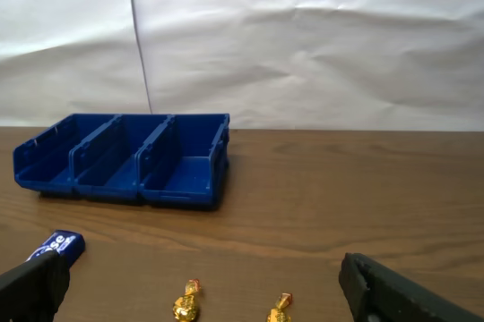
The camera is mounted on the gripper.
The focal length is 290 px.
[request] vertical offset of the gold candies at pixel (x=187, y=302) from the tool axis in the gripper's frame?
A: 0.160 metres down B: 0.160 metres up
[reply] A
[request] Does the gold candies at pixel (x=187, y=302) lie left or right of the jaws?
A: left B: right
[reply] A
[request] How far in front of the tool tip does the gold candies at pixel (x=187, y=302) sit along the approach axis, ignoring sideways offset?
A: 0.098 metres B: 0.068 metres
[reply] A
